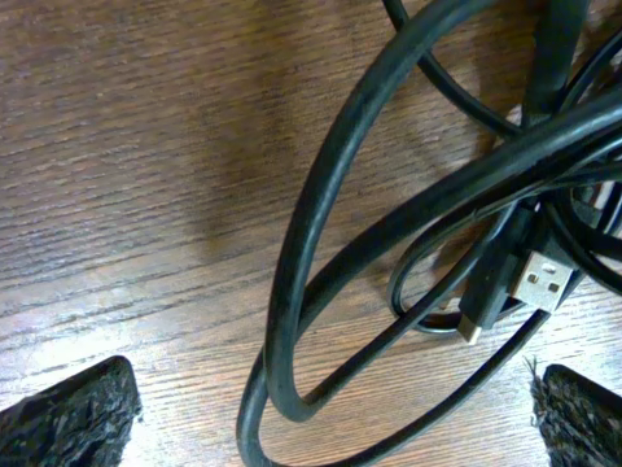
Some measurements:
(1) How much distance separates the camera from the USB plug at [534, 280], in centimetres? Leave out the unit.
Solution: 10.6
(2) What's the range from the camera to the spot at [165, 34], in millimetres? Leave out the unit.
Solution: 94
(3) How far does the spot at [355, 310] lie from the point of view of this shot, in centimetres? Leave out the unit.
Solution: 12.4
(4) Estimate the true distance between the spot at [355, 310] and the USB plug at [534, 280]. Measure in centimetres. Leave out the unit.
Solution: 5.0
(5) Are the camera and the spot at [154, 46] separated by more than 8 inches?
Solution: no
